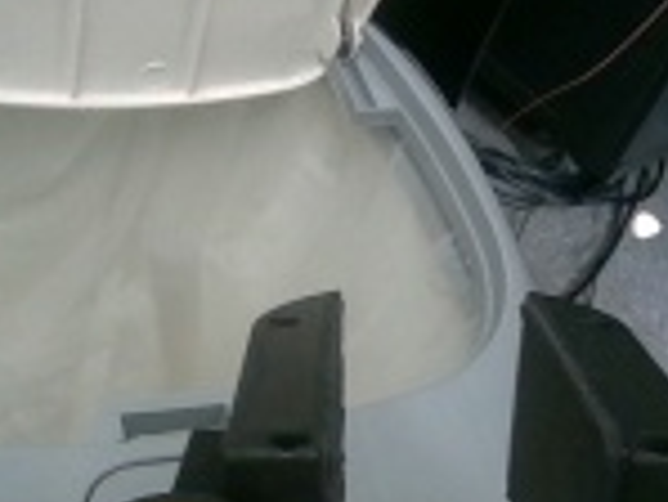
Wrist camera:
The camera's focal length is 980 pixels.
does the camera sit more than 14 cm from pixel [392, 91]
Yes
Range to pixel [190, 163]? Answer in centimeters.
Depth: 33.2 cm.
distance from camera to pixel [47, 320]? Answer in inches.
Around 13.9 in.
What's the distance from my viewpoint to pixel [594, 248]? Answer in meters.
I'd estimate 1.647 m.
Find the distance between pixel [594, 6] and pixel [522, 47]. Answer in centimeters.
About 15.4 cm, straight-line.
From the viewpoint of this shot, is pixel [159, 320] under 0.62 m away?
Yes
